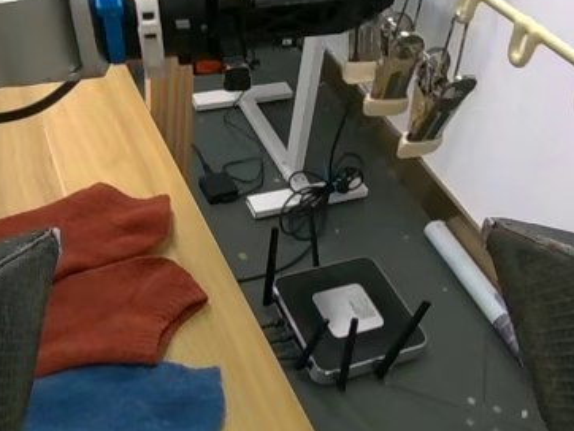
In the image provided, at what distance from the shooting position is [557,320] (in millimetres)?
90

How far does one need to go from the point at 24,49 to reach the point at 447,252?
1179 millimetres

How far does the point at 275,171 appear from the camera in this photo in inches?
59.06

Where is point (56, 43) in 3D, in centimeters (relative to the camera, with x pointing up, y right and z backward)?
(7.9, -10.6, -27.0)

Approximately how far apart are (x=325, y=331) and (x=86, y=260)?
29.43 inches

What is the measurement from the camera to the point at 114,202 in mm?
501

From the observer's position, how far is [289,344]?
1.16 m

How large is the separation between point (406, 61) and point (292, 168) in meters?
1.12

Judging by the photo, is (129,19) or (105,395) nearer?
(129,19)

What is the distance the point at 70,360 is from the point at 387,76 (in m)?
0.26

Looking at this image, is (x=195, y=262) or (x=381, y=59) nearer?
(x=381, y=59)

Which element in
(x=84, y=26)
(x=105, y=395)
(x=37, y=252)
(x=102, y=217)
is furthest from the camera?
(x=102, y=217)

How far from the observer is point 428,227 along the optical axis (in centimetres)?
139.6

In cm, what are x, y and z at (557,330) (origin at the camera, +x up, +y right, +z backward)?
(-1.6, 3.7, -9.0)

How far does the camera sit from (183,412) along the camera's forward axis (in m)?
0.39

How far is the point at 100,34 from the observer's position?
0.28 m

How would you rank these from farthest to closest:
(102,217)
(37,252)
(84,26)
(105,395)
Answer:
(102,217) > (105,395) > (84,26) > (37,252)

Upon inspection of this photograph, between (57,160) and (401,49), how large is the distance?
1.214ft

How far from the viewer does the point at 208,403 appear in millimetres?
393

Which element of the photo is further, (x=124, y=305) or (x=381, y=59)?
(x=124, y=305)

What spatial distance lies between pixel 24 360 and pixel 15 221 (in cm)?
42.2

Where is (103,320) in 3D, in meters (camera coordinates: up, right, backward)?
(-0.073, -0.127, -0.421)

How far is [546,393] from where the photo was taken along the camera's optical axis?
0.311 feet
